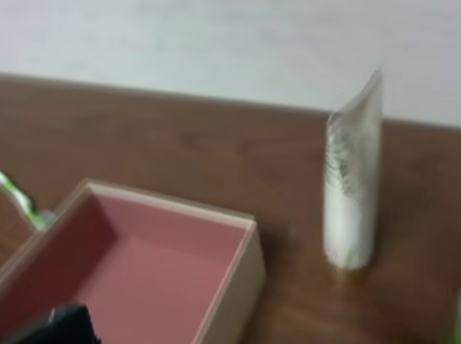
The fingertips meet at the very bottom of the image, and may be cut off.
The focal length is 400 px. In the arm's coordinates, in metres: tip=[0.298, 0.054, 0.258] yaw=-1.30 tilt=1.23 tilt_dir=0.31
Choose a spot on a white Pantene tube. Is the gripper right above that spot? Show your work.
White Pantene tube: at (355, 121)
Where the gripper would land: below the image
Gap right in the image ≈ 0.044 m
Gap up in the image ≈ 0.188 m
Image right, in the arm's axes = (cos(yaw), sin(yaw)) = (cos(-1.30), sin(-1.30)) = (0.267, -0.964)
Image up, in the arm's axes = (-sin(yaw), cos(yaw)) = (0.964, 0.267)
Move = gap right × image right + gap up × image up = 0.044 × (0.267, -0.964) + 0.188 × (0.964, 0.267) = (0.193, 0.008) m
Target = tip + move = (0.298, 0.054) + (0.193, 0.008) = (0.491, 0.062) m
Distance to move = √(0.193² + 0.008²) = 0.193 m
Lined up (within 0.02 m)? 0.193 ≥ 0.02, so no
